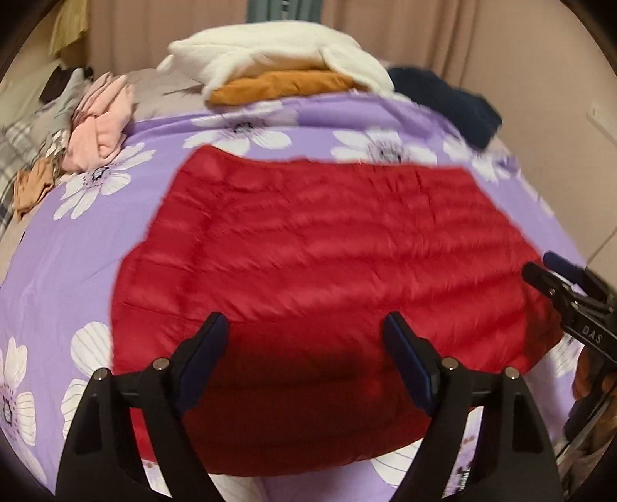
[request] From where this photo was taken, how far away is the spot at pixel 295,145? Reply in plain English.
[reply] Close to 43.8 cm.
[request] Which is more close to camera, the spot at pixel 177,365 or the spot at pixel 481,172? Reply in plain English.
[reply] The spot at pixel 177,365, by the look of it.
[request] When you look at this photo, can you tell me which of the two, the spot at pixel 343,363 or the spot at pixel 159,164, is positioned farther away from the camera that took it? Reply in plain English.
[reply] The spot at pixel 159,164 is farther.
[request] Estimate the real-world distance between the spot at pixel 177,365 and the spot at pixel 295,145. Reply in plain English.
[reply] Roughly 45.0 cm in a straight line.
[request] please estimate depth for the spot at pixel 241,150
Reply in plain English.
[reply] 41.4 cm or so.
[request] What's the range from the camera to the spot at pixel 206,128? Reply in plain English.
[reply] I'd estimate 47.0 cm.
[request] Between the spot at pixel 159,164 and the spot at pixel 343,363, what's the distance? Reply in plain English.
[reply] Looks like 45.9 cm.
